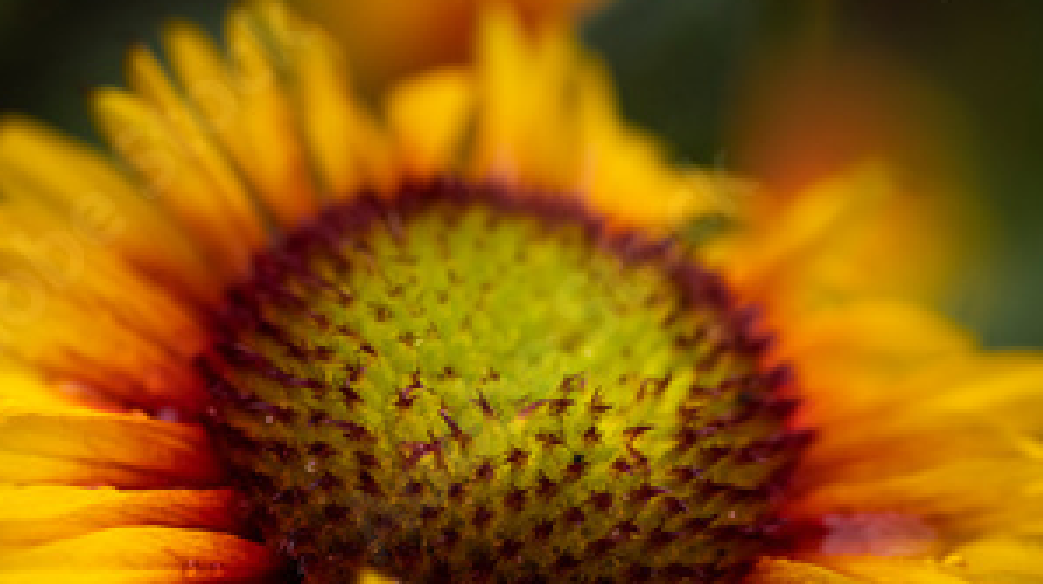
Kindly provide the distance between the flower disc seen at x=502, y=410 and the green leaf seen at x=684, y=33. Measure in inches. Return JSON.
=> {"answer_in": 1.7}
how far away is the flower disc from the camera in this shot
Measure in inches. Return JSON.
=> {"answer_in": 5.4}
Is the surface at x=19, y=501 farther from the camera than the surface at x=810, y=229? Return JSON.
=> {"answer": false}
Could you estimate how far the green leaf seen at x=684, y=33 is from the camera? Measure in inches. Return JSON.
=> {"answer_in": 6.8}
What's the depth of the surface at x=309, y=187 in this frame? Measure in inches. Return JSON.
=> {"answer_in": 6.1}
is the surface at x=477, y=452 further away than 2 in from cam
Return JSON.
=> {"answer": true}
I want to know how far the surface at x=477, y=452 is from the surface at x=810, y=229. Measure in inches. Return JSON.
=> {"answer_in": 1.4}
